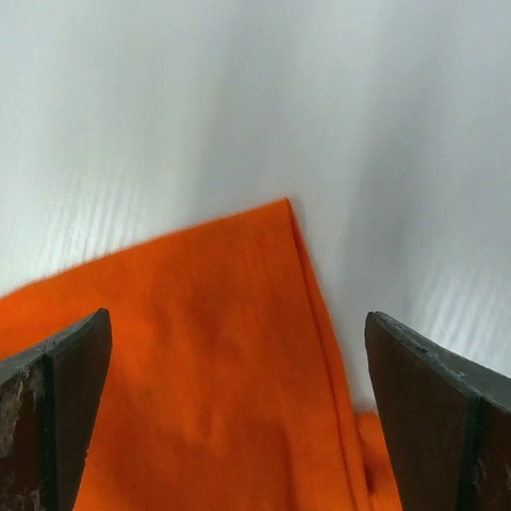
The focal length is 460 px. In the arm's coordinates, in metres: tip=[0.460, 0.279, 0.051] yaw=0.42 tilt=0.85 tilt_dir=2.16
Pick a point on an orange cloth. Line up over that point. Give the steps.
Orange cloth: pixel (231, 433)
Going straight down, the gripper lands at: (251, 310)
Error right in the picture ≈ -0.008 m
Error up in the picture ≈ -0.050 m
Picture right, in the arm's axes = (cos(yaw), sin(yaw)) = (cos(0.42), sin(0.42)) = (0.913, 0.408)
Picture up, in the arm's axes = (-sin(yaw), cos(yaw)) = (-0.408, 0.913)
Move = error right × picture right + error up × picture up = -0.008 × (0.913, 0.408) + (-0.050) × (-0.408, 0.913) = (0.013, -0.049) m
Goal = tip + move = (0.460, 0.279) + (0.013, -0.049) = (0.473, 0.230) m
Distance to move = √(0.013² + (-0.049)²) = 0.051 m
Already lined up (within 0.02 m)? 0.051 ≥ 0.02, so no
